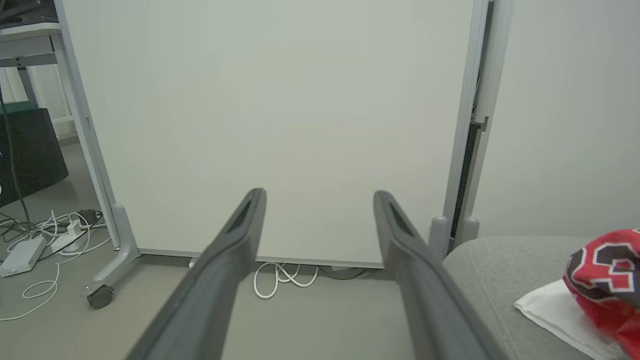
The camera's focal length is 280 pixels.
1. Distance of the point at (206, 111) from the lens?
69.5 cm.
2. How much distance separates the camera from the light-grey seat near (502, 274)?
35.7 cm.
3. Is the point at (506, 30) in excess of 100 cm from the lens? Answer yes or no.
No.
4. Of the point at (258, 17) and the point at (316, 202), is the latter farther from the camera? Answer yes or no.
Yes.
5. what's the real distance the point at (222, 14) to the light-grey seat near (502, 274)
72.5 cm.
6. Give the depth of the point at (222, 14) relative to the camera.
60.7 cm.
